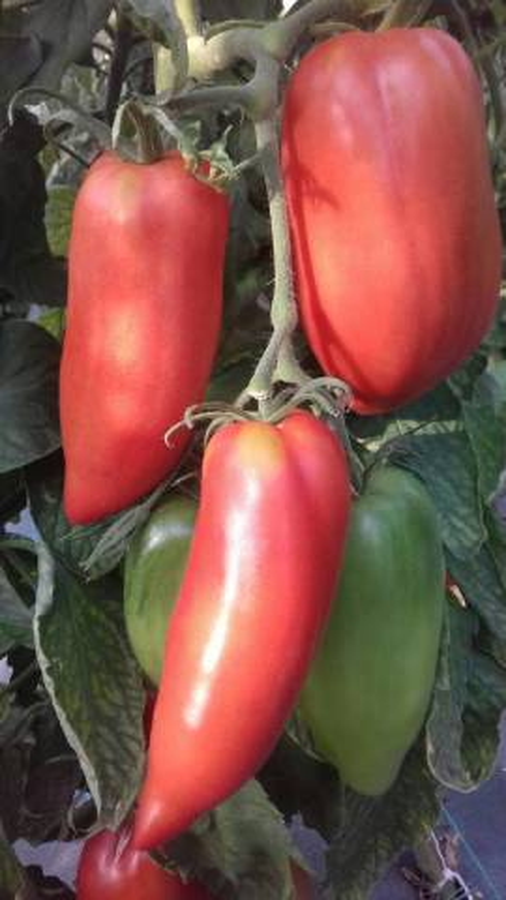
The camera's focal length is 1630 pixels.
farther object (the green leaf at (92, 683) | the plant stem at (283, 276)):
The green leaf
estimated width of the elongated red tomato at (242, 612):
39 mm
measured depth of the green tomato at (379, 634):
506 mm
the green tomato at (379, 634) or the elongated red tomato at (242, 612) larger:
The elongated red tomato
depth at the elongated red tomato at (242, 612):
443 mm
